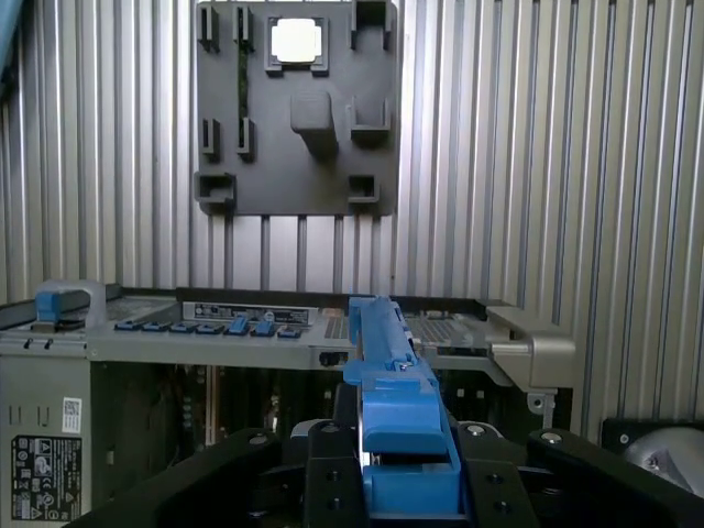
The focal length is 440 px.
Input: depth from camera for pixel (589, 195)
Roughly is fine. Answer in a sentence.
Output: The depth is 46 centimeters.
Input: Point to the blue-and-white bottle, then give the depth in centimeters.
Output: I'd need a view that shows the blue-and-white bottle, and this one doesn't.
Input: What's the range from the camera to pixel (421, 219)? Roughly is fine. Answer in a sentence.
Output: The depth is 47 centimeters.
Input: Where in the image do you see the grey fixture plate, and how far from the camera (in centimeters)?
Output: (295, 121), 32 centimeters
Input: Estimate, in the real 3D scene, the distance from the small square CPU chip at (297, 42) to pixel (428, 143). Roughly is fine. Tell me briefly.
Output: Looks like 17 centimeters.
